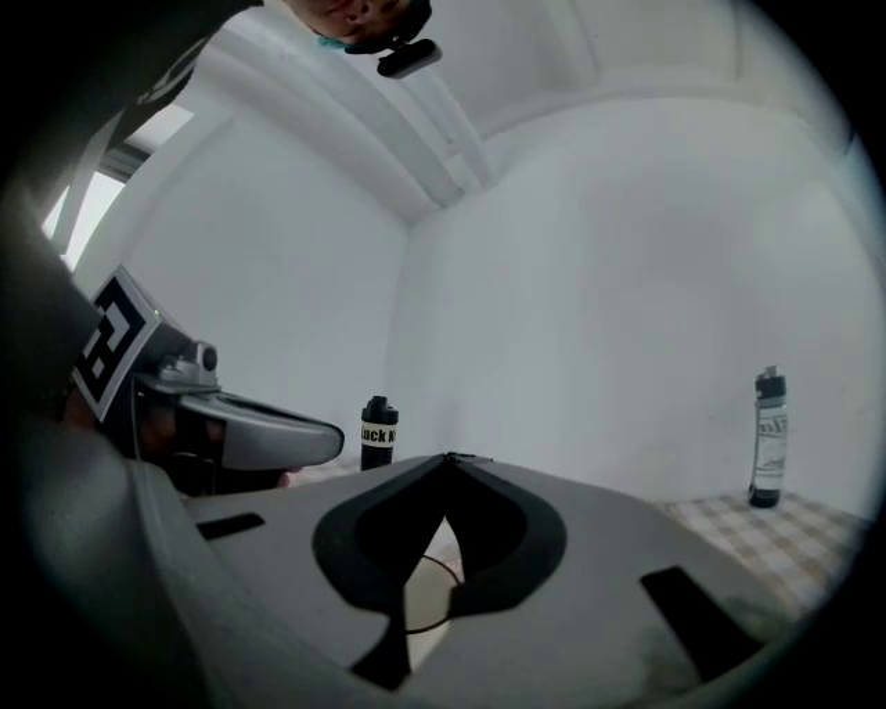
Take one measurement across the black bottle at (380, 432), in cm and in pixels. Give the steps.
True size: about 7.8 cm
Endpoints: (360, 432), (395, 432)
Apparent size = 395 - 360 = 35 px
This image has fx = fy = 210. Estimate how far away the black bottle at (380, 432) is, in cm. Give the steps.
Depth = focal length * true size / apparent size = 210 * 7.8 / 35 = 46.8 cm
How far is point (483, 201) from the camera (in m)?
0.763
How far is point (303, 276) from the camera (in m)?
0.594
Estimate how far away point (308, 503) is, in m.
0.049
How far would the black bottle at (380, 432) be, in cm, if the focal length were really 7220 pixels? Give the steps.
Depth = focal length * true size / apparent size = 7220 * 7.8 / 35 = 1609.0 cm
